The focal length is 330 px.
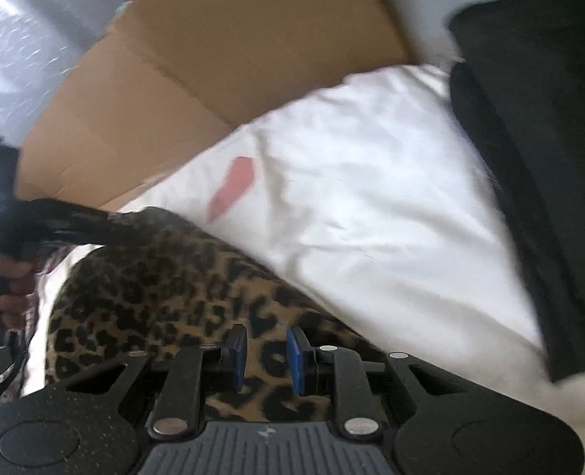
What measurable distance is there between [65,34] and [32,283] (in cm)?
38.4

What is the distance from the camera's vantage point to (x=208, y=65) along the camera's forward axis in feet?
0.967

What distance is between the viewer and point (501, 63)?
16.0 cm

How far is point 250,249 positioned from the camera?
246mm

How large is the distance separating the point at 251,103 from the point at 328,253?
8.81 inches

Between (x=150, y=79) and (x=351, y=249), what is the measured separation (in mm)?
294

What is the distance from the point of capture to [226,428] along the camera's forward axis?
5.3 cm

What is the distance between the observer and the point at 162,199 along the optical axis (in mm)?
383

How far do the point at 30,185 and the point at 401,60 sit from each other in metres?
0.747

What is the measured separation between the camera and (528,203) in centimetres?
13.3

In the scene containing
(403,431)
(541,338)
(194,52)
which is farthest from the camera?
(194,52)

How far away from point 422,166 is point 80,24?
498mm

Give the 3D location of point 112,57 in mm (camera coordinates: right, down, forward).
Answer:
(-198, -210, 284)

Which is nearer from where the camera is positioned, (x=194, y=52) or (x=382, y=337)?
(x=382, y=337)

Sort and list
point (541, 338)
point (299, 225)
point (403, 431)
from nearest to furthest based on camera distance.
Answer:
point (403, 431), point (541, 338), point (299, 225)

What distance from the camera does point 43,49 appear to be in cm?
31.9

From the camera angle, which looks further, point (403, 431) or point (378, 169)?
point (378, 169)

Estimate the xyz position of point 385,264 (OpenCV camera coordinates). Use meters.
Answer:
(0.053, 0.015, 0.179)

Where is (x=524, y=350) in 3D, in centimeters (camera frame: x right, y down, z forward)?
(10.9, 5.0, 11.5)

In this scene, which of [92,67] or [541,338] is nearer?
[541,338]

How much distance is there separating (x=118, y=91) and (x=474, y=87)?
380mm

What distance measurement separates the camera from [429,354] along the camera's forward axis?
0.139 metres

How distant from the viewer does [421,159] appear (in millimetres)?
198
